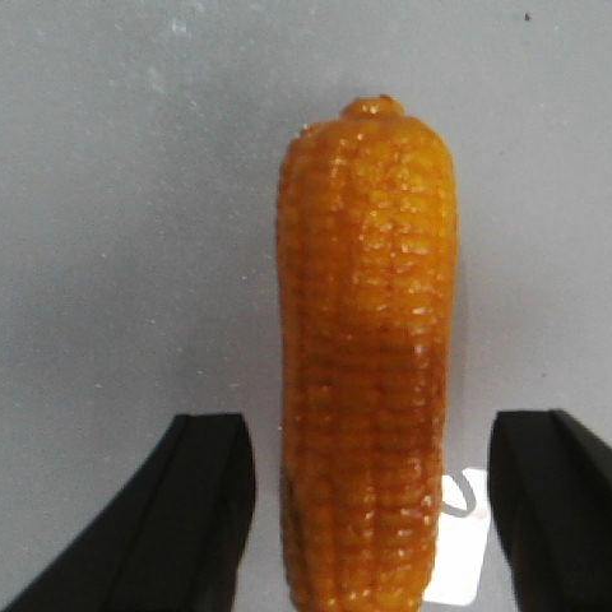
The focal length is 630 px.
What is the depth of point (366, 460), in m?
0.13
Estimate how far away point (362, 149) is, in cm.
13.4
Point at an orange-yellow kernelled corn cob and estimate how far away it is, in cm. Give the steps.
Pixel: (366, 200)
Edges: (283, 353), (446, 353)
Apparent span = 446 - 283 = 163 px
Physical span ≈ 3.6 cm
Distance from the camera = focal length · physical span / apparent span = 630 · 3.6 / 163 = 13.9 cm
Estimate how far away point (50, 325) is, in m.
0.17
